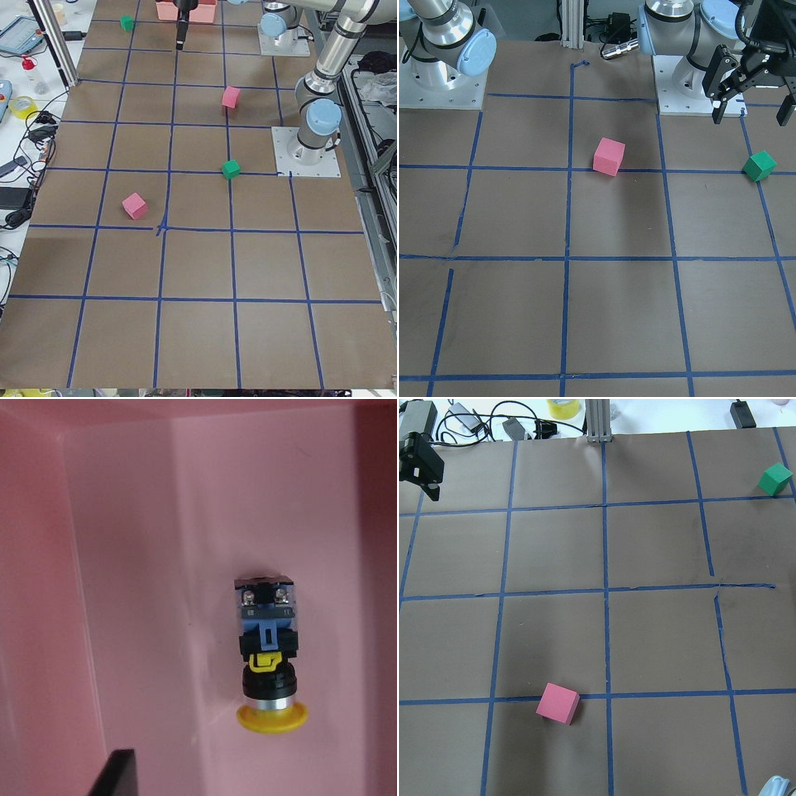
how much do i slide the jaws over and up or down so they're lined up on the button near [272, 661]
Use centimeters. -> right by 0.7, then up by 2.3
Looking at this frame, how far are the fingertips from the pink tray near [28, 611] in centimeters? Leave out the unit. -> 12.2
